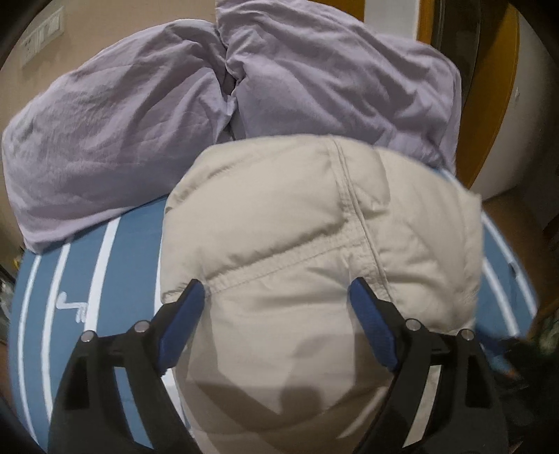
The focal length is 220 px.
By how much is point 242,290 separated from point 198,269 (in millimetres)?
30

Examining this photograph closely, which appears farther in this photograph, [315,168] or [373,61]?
[373,61]

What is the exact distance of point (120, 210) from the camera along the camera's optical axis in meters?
0.318

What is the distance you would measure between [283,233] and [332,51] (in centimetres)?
31.9

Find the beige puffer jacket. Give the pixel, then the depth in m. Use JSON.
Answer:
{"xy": [314, 251], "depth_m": 0.117}

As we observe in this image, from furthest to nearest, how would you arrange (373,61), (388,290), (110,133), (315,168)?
1. (373,61)
2. (110,133)
3. (315,168)
4. (388,290)

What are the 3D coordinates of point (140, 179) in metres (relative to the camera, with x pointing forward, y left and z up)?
(0.301, 0.232, 0.081)

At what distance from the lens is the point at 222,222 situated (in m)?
0.125

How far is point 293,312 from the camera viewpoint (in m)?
0.108

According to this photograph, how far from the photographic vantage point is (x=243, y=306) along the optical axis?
0.111m

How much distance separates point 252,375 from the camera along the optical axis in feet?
0.305

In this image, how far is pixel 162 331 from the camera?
0.067 meters

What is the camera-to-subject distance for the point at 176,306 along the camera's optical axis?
0.084 m

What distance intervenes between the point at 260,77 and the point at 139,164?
0.769 feet

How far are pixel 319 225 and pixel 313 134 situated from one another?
259mm

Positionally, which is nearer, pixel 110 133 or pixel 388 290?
pixel 388 290

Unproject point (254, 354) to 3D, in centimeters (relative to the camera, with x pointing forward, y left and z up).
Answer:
(9.9, 1.2, -6.7)

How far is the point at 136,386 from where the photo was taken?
0.039 m
